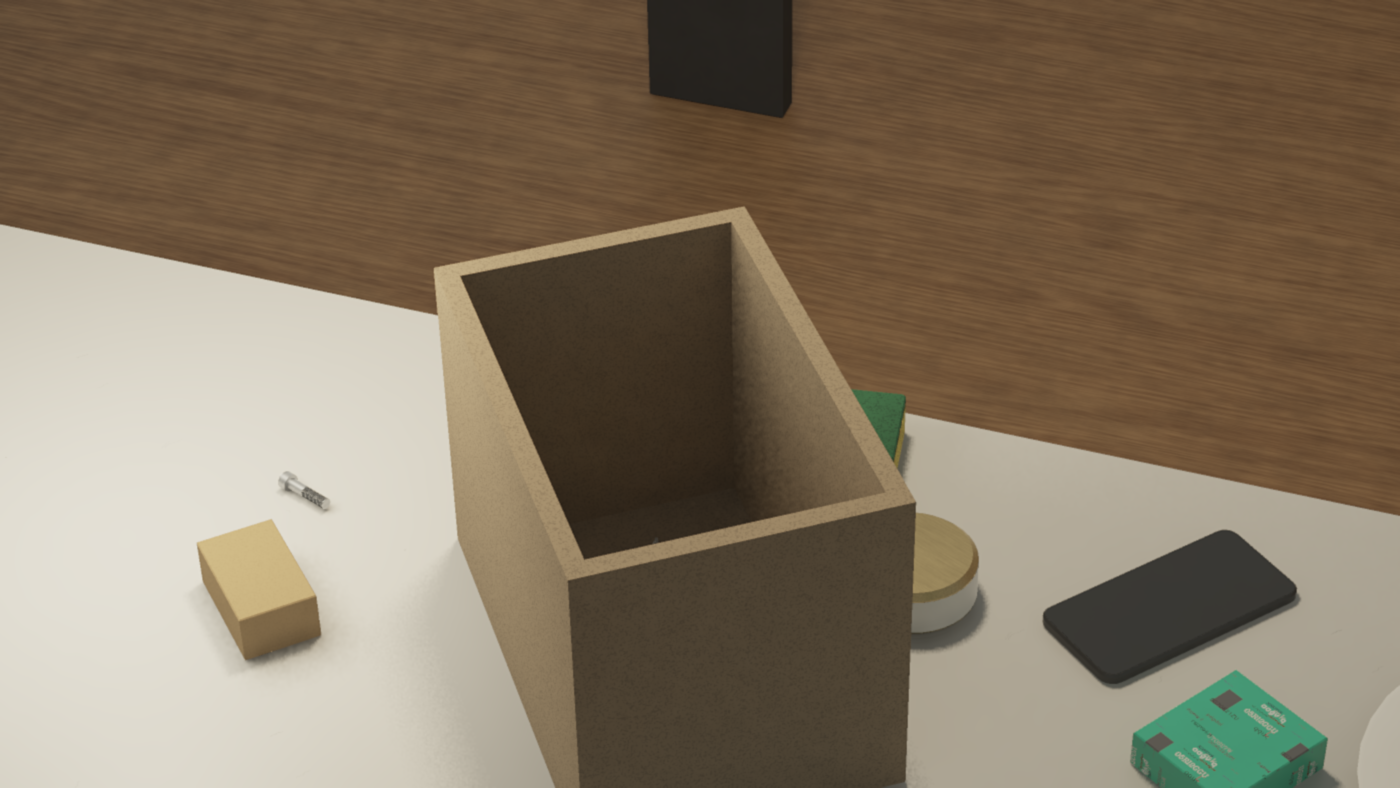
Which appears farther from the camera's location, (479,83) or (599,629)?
(479,83)

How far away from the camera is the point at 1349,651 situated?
6.183 feet

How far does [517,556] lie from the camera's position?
1763mm

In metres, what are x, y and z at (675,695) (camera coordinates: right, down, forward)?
(-0.014, 0.170, 1.698)

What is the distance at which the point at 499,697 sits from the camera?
1865 mm

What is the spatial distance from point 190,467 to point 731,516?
1.216ft

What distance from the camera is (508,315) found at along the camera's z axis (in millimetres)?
1867

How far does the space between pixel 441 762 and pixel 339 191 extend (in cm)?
202.0

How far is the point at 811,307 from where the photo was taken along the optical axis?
3.560 metres

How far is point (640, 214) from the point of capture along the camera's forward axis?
12.185 ft

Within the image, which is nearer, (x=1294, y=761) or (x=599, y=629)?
(x=599, y=629)

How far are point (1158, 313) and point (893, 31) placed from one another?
690 millimetres

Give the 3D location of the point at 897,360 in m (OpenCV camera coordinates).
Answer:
(0.228, -0.039, 3.478)

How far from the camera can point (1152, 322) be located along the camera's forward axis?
11.570 ft

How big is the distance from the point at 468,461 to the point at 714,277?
194 millimetres

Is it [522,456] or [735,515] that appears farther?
[735,515]

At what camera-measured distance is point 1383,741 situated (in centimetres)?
180.1
